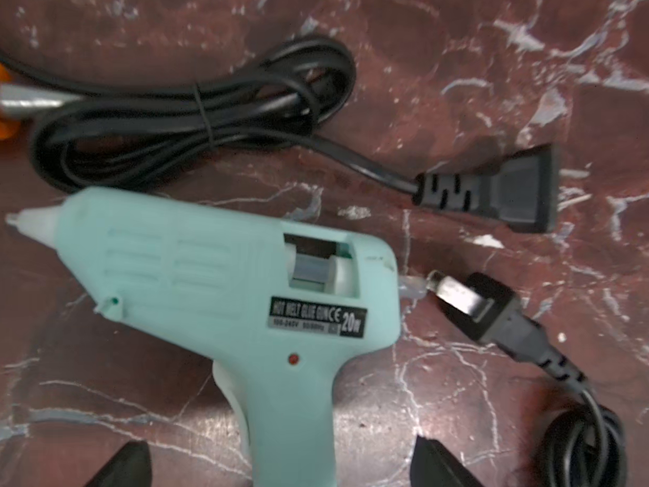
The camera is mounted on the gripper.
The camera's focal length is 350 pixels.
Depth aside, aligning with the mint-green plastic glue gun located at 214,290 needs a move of 1.8 cm left and 3.5 cm up.
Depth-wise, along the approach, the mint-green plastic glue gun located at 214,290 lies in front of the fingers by 2.1 cm.
